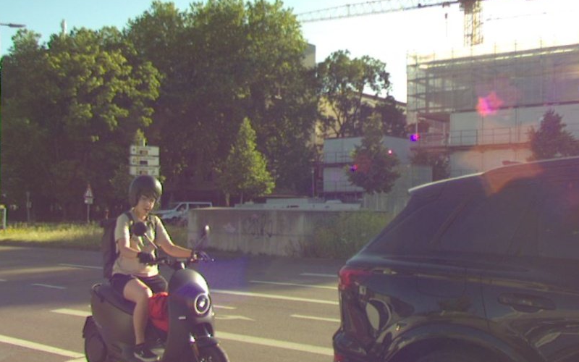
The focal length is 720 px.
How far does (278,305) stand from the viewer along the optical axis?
1006 centimetres

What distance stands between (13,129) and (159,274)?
57.9 meters

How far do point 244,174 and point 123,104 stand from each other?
104ft

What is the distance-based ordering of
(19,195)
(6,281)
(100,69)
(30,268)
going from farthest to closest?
(19,195) > (100,69) > (30,268) > (6,281)

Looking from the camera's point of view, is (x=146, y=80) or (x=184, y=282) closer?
(x=184, y=282)

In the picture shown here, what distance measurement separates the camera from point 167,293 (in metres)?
5.81

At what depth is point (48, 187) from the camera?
212ft

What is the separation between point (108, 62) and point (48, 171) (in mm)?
11962

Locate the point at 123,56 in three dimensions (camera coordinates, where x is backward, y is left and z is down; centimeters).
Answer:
(-7201, 1666, -1209)

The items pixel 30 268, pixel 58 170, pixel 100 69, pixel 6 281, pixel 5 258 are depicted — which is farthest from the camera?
pixel 100 69

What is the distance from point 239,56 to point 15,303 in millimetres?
69816

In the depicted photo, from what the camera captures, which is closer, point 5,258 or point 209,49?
point 5,258

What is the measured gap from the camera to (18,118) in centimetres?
6249

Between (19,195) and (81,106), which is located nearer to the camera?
(81,106)

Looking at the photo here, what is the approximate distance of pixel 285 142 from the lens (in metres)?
79.9

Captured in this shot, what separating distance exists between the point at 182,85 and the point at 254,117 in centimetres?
839

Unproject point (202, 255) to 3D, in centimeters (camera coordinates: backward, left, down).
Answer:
(-567, 69, 57)

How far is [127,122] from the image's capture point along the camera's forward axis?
216 feet

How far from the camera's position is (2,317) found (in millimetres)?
9379

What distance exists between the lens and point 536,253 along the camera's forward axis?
3268mm

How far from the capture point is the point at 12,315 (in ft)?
31.1

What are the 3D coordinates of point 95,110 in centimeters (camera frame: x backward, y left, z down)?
(-6139, 1667, -583)

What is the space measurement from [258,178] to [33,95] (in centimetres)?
3002
